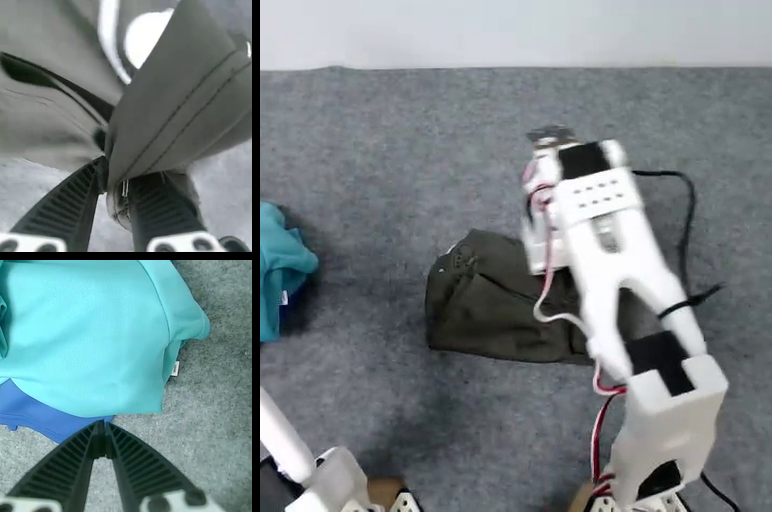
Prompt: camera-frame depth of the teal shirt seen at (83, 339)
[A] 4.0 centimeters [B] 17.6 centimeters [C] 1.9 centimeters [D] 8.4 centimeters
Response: B

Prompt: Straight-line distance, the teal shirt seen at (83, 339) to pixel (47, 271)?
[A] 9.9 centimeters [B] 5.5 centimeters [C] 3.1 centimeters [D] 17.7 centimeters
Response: B

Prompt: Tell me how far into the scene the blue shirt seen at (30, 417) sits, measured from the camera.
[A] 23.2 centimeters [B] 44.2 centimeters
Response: A

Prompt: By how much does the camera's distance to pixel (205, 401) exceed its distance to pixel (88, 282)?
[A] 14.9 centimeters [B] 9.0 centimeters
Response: B

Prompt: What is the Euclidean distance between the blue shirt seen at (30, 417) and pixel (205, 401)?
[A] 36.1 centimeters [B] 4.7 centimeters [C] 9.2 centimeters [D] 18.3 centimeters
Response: D

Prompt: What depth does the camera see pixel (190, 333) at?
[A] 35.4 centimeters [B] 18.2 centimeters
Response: B

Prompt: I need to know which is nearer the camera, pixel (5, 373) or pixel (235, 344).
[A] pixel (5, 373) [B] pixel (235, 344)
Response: A

